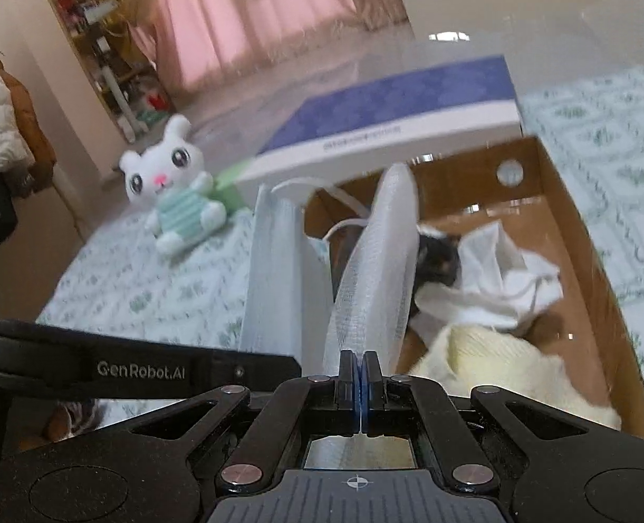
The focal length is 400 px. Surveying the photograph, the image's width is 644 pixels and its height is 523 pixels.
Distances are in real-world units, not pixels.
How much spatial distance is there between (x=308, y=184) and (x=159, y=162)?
218 millimetres

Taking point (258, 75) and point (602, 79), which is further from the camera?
point (258, 75)

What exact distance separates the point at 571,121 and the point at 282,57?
1.763 meters

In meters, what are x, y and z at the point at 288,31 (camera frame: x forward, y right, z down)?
(1.749, -0.192, -1.155)

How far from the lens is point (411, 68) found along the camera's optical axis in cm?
77.7

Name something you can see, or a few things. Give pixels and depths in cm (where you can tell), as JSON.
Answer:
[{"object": "white mesh cloth", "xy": [378, 270]}, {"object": "crumpled white cloth", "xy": [494, 270], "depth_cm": 21.2}]

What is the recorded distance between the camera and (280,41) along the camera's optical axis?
5.841ft

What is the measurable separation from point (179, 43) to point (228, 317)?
2.052 meters

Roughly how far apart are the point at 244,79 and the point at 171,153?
155.0 centimetres

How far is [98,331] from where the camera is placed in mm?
481

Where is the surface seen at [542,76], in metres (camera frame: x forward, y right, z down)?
(0.513, 0.348, -0.302)

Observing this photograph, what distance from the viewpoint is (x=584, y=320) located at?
8.37 inches

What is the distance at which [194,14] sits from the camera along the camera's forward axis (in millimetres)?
1740

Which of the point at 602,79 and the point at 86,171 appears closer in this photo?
the point at 602,79

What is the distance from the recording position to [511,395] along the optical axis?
8.7 centimetres

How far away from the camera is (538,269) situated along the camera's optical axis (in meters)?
0.215

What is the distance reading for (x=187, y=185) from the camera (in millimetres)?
515

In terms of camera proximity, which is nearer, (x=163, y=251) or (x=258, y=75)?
(x=163, y=251)
